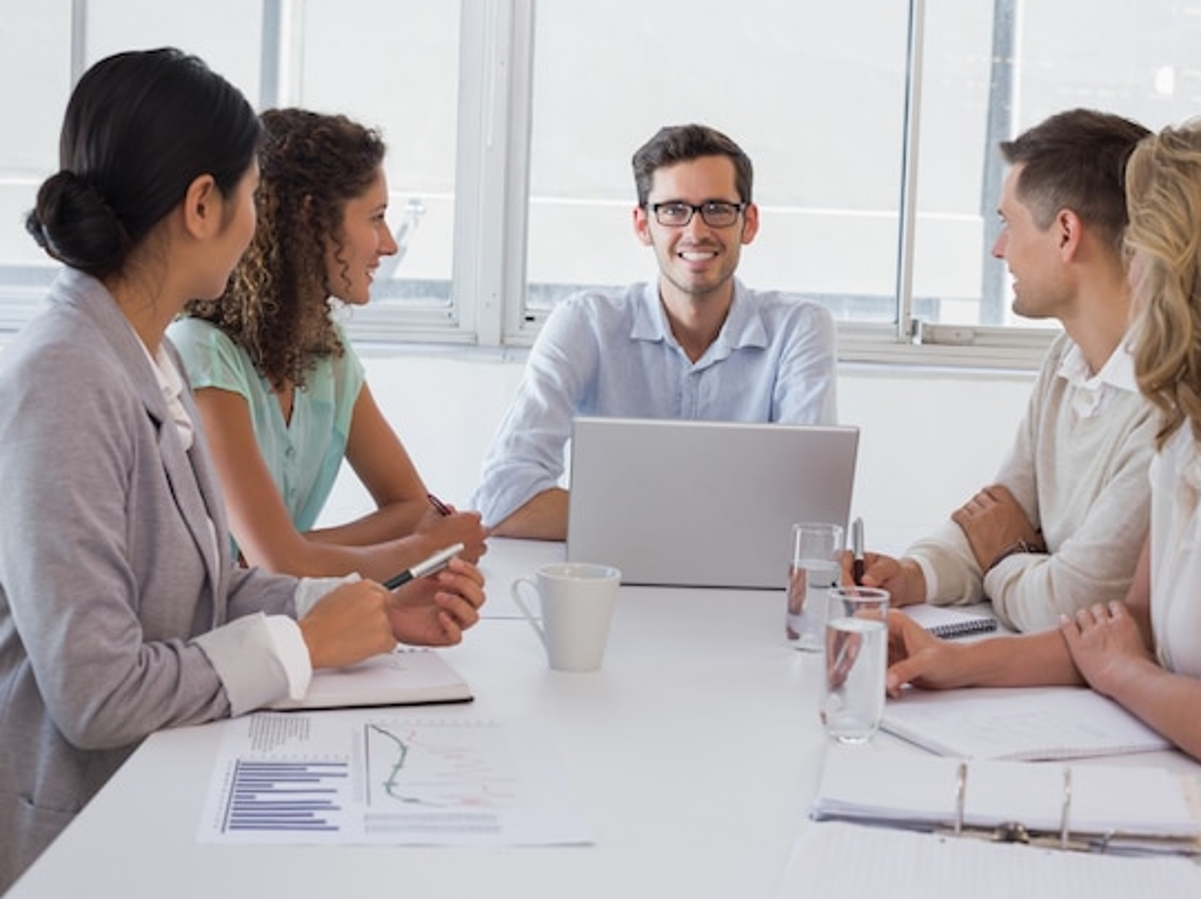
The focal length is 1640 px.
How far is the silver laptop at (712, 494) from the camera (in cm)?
210.2
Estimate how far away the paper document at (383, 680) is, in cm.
155.6
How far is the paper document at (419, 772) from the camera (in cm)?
129.0
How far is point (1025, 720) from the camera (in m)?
1.520
